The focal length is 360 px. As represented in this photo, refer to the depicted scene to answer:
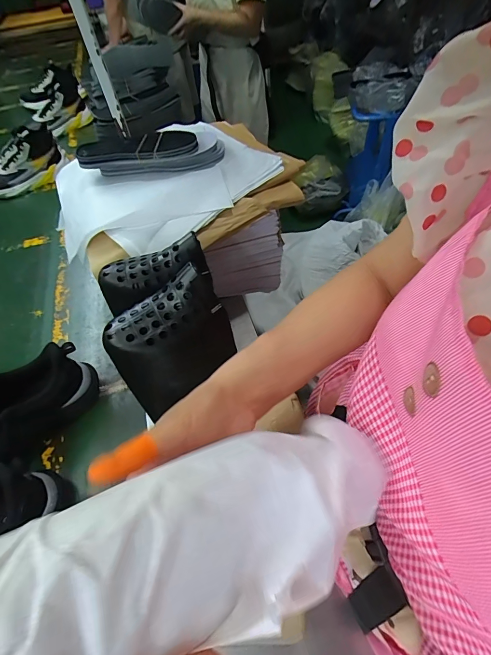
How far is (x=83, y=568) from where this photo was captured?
0.168m

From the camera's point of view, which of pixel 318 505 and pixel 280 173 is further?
pixel 280 173

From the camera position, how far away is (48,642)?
15.6 centimetres

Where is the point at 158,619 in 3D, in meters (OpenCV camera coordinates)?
(-0.044, 0.149, 0.183)

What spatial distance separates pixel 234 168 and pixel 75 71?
4.839 feet

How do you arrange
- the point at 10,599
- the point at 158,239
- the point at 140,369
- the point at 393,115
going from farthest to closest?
the point at 393,115, the point at 158,239, the point at 140,369, the point at 10,599

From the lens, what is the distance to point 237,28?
1312 millimetres

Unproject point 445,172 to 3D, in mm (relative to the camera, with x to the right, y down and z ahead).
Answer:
(119, -92, 213)

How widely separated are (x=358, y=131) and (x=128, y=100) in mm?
1540

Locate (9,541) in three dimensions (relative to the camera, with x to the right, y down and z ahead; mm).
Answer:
(-117, 107, 178)

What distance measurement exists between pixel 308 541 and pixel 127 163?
2.241 ft

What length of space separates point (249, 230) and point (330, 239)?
703mm

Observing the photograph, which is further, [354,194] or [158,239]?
[354,194]

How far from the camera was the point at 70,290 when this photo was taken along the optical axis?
87.1cm

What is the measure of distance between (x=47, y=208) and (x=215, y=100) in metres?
0.834

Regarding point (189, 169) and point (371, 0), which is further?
point (371, 0)

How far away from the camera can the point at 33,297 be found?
0.884m

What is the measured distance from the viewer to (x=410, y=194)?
8.92 inches

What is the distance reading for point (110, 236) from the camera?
585 mm

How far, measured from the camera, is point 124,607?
172mm

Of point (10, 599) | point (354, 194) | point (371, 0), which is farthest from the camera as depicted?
point (371, 0)

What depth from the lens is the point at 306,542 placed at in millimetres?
192

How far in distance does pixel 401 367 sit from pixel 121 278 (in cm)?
39.3
